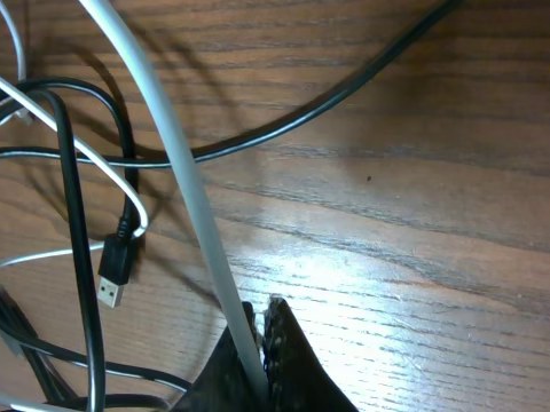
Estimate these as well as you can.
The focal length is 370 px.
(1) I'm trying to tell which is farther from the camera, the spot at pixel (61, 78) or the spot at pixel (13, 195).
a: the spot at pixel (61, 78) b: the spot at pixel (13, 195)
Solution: b
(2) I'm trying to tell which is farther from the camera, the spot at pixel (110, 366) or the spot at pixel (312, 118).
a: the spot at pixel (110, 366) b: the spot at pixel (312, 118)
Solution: a
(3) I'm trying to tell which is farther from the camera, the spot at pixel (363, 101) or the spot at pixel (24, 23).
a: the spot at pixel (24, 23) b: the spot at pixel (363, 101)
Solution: a
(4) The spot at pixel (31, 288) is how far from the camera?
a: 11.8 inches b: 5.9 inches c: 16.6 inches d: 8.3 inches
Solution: d
